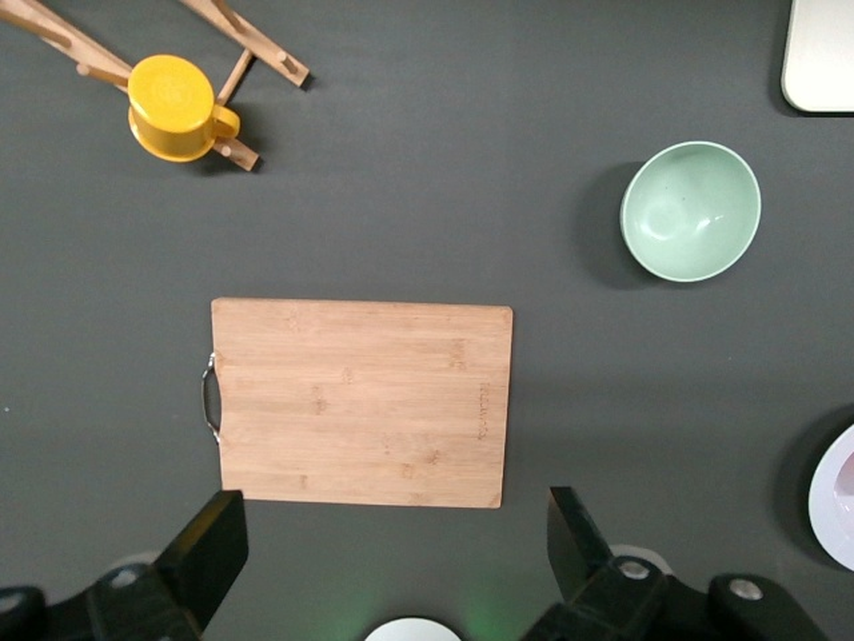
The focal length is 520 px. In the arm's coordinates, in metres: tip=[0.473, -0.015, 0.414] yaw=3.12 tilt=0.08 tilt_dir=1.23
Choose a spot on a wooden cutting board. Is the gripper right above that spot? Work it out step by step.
Wooden cutting board: at (356, 401)
Spot straight below the gripper: (431, 320)
Gap right in the picture ≈ -0.086 m
Gap up in the picture ≈ -0.092 m
Picture right, in the arm's axes = (cos(yaw), sin(yaw)) = (cos(3.12), sin(3.12)) = (-1.000, 0.022)
Picture up, in the arm's axes = (-sin(yaw), cos(yaw)) = (-0.022, -1.000)
Move = gap right · picture right + gap up · picture up = -0.086 · (-1.000, 0.022) + (-0.092) · (-0.022, -1.000) = (0.088, 0.090) m
New position = tip + move = (0.473, -0.015) + (0.088, 0.090) = (0.561, 0.075) m
Length of the move = √(0.088² + 0.090²) = 0.126 m
Lined up (within 0.02 m)? 0.126 ≥ 0.02, so no
